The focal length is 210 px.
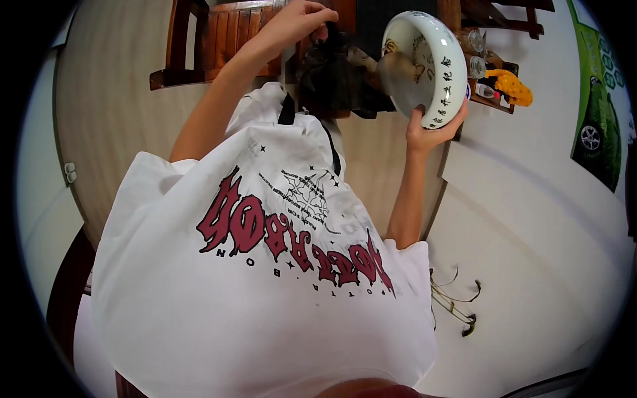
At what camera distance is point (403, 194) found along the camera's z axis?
41.4 cm

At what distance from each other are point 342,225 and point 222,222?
246 millimetres

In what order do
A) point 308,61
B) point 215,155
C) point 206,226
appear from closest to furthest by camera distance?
point 206,226, point 215,155, point 308,61

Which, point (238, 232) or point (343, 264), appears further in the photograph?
point (343, 264)

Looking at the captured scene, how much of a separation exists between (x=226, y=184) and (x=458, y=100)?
32.9 cm

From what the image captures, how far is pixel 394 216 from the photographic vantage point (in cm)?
44.2

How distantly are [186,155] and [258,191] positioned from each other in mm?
129

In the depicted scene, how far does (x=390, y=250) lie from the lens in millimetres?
393

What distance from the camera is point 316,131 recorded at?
414 millimetres

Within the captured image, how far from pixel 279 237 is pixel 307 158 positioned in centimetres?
15.4

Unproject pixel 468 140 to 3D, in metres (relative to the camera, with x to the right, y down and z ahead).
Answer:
(1.471, -0.531, 1.780)

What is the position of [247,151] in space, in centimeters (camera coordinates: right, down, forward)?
(-10.5, -4.9, 24.0)

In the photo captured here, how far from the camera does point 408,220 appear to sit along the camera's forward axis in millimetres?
415

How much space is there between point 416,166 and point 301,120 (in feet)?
0.827

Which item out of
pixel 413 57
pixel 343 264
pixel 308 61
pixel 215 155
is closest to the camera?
pixel 215 155

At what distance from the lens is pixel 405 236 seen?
1.387 feet

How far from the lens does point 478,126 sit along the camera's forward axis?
1.642 metres

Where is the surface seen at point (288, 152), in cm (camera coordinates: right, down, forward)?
(-6.4, -5.7, 30.1)

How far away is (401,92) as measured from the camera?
362 mm

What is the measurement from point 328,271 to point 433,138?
27.5cm

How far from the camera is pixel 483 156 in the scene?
155.7 centimetres

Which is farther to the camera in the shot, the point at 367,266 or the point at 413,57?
the point at 413,57
